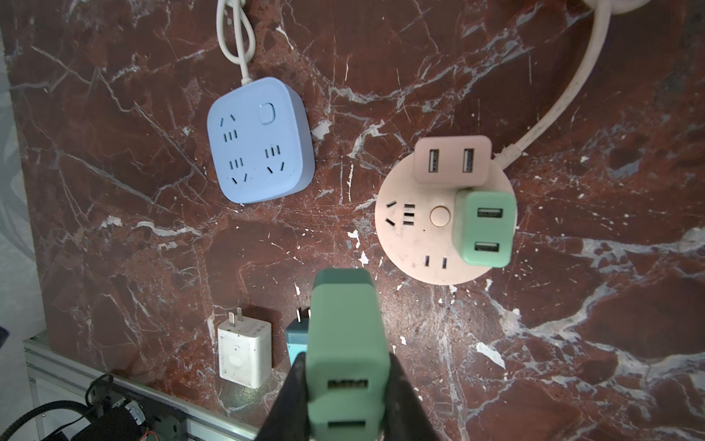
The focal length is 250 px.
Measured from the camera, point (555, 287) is 195 millimetres away.
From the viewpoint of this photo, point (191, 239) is 312 millimetres away.
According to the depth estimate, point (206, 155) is 289 millimetres from the camera.
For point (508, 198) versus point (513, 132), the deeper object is point (513, 132).
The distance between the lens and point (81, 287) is 403 millimetres.
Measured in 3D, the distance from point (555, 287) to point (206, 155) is 360 millimetres.
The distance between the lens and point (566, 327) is 196 millimetres.
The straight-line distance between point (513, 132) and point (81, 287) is 619 millimetres.
